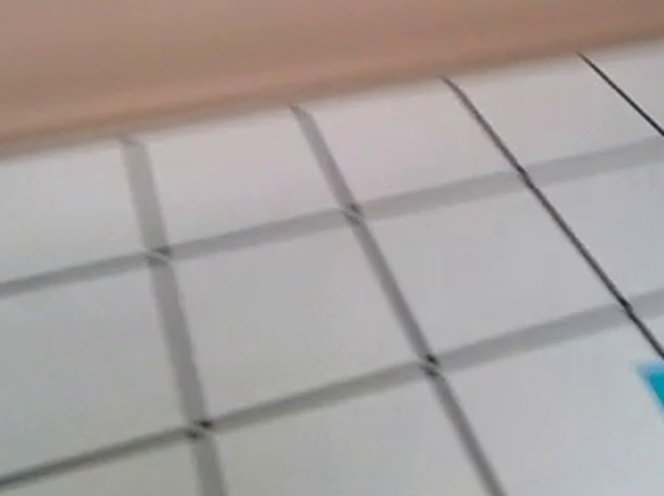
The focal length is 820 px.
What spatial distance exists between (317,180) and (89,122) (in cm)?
14.2

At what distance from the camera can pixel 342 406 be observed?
1.121ft

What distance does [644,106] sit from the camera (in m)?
0.496

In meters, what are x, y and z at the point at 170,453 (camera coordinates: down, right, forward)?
(0.078, -0.062, 0.326)

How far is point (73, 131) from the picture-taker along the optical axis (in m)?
0.470

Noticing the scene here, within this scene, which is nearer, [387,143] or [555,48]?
[387,143]

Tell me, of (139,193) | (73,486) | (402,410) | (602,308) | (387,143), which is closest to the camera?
(73,486)

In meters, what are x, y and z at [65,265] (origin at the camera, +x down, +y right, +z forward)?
(0.008, -0.126, 0.395)

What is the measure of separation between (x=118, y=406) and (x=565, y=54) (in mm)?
367

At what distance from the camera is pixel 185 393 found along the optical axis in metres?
0.345

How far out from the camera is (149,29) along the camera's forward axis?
0.466 metres

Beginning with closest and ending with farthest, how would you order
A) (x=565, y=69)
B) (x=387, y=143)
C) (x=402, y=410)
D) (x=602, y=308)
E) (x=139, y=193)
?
(x=402, y=410)
(x=602, y=308)
(x=139, y=193)
(x=387, y=143)
(x=565, y=69)

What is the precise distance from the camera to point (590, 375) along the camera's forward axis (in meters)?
0.354

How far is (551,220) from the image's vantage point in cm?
42.1

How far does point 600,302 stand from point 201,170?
217 millimetres

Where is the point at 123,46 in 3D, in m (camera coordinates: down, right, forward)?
(-0.117, -0.121, 0.467)

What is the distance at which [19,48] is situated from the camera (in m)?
0.449

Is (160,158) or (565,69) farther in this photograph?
(565,69)

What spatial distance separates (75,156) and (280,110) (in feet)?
0.393

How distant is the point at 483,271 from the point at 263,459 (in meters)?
0.140

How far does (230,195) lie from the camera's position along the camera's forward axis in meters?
0.432

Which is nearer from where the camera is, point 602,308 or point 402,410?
point 402,410

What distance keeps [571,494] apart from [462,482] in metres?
0.041
